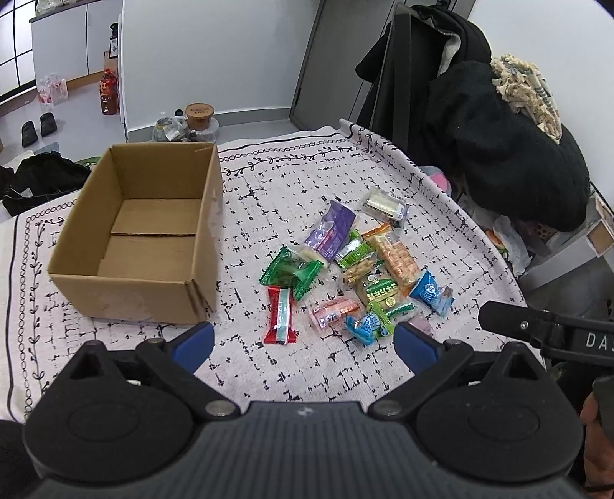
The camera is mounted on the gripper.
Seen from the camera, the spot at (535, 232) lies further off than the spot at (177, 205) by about 214 millimetres.
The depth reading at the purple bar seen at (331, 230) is 364 millimetres.
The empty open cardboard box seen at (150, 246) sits 328 millimetres from the camera.
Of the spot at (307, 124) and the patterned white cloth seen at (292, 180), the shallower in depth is the patterned white cloth seen at (292, 180).
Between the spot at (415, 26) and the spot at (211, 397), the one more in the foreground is the spot at (211, 397).
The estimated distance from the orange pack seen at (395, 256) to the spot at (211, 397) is 345 millimetres.
